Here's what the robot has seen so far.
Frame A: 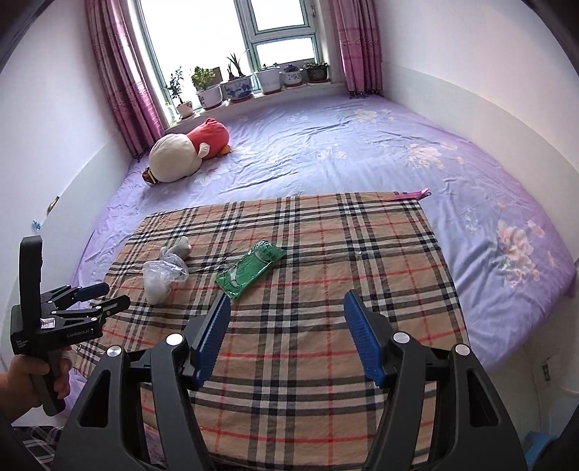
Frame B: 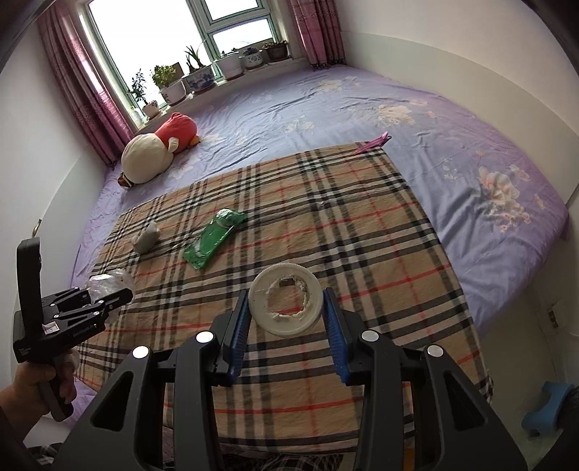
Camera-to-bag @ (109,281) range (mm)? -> About 196 mm
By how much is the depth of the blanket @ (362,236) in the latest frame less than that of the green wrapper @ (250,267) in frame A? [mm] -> 55 mm
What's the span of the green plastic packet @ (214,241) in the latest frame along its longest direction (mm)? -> About 88 mm
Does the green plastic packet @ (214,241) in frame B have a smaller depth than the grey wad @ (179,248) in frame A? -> Yes
